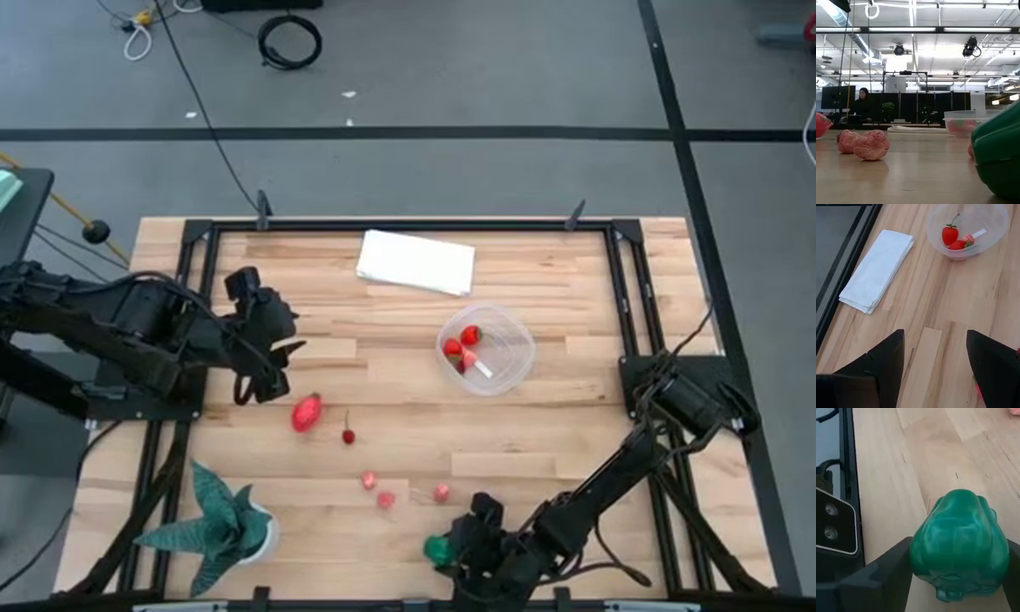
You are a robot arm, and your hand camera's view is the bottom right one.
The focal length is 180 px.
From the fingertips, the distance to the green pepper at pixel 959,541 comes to 4 cm.
